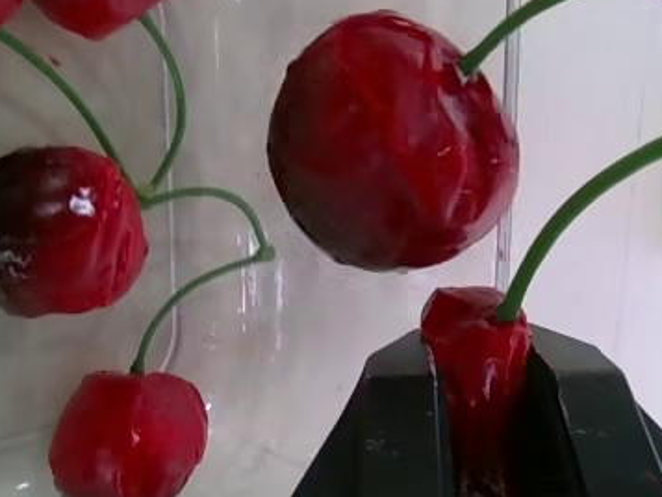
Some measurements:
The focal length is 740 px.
**Question:** Which direction, right or left, should a viewer glance to move from the green stem at x=2, y=36 over to the freed cherry at x=394, y=151 in this picture?
**Answer:** Right

**Question:** If the green stem at x=2, y=36 is handed over to where the freed cherry at x=394, y=151 sits, which way does it travel in the image, left or right?
**Answer:** Right

